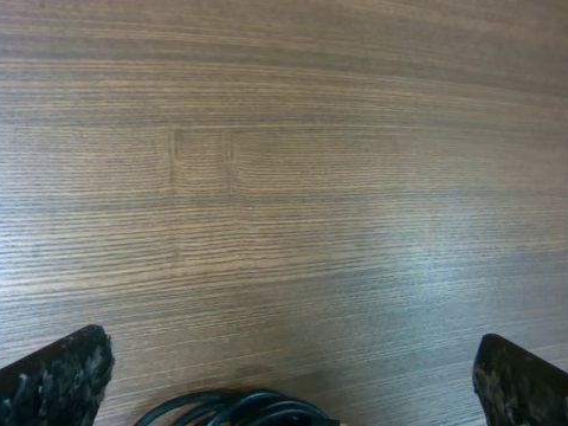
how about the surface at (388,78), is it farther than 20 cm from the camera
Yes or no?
Yes.
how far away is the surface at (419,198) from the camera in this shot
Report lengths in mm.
301 mm.
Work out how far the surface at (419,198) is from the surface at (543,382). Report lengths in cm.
24.4 cm.
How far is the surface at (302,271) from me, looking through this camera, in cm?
26.5 cm.
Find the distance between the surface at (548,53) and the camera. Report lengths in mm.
368 mm.
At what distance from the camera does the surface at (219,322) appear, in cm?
24.4 cm.
